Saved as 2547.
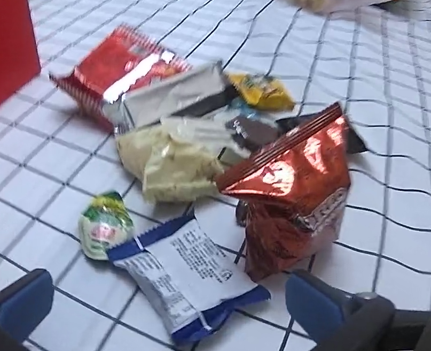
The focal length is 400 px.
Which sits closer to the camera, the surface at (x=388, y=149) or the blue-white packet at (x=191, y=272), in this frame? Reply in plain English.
The blue-white packet at (x=191, y=272) sits closer.
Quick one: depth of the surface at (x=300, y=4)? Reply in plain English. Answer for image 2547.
22.7in from the camera.
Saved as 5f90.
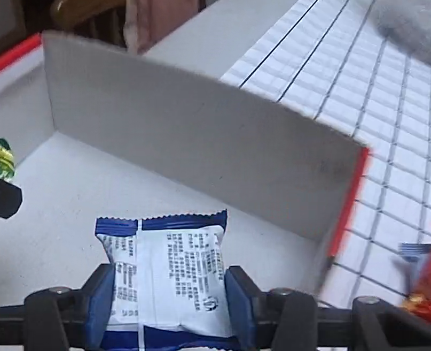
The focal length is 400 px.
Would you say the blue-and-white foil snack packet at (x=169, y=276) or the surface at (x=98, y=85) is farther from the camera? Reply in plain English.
My answer is the surface at (x=98, y=85).
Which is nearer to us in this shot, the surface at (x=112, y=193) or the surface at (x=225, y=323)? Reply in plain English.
It's the surface at (x=225, y=323).
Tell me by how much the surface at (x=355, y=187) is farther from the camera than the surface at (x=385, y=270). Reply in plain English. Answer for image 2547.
Just about 2.2in.
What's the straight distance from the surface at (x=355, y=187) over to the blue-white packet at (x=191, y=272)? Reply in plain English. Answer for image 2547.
Roughly 6.2in in a straight line.
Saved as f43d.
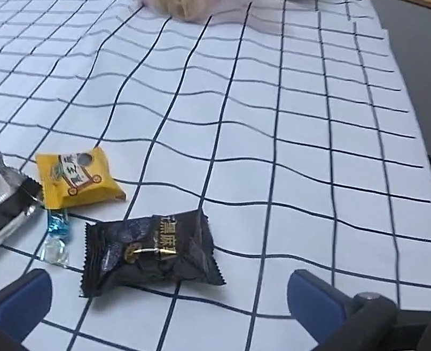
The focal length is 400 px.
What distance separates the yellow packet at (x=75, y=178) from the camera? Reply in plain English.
Roughly 9.9in from the viewpoint.
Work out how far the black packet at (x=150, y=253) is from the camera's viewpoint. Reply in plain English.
It's roughly 8.1in from the lens.
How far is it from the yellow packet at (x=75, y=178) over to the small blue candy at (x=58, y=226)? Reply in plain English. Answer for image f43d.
~1.4in
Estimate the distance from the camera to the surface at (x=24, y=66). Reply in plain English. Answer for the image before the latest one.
Around 11.6in.
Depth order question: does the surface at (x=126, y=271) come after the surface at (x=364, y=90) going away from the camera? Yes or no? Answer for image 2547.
No
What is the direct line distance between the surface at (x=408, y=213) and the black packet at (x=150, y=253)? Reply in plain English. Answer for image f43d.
Roughly 7.6in in a straight line.
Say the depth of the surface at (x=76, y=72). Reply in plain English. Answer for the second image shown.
Looks like 12.4in.
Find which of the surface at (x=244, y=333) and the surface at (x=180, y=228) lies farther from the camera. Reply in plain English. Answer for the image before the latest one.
Probably the surface at (x=180, y=228).
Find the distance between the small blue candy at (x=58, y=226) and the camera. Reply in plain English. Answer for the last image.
That's 9.3in.
